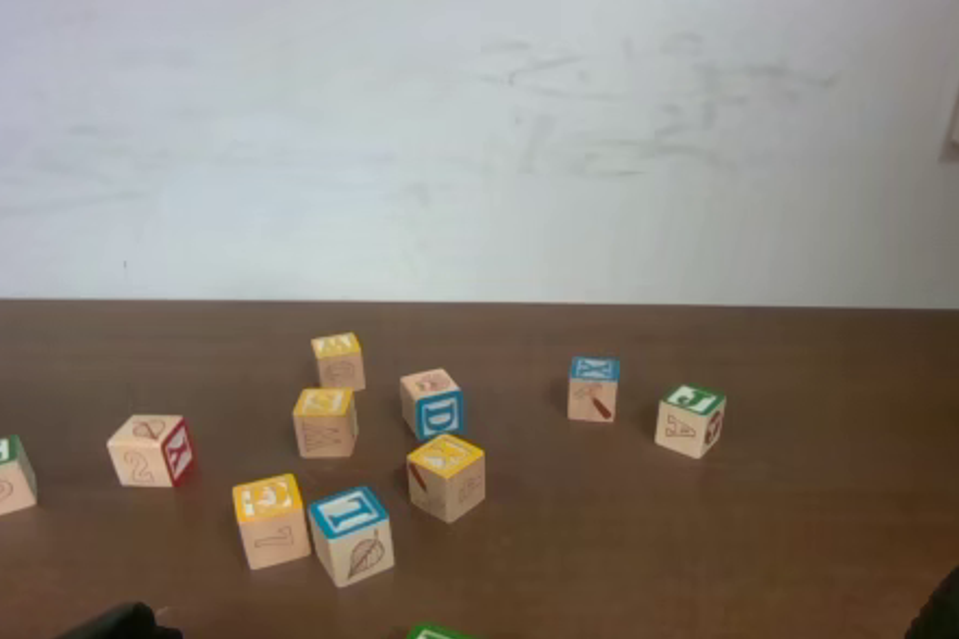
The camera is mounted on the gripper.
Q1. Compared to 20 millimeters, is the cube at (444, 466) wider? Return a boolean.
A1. True

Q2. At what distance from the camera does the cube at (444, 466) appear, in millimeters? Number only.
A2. 364

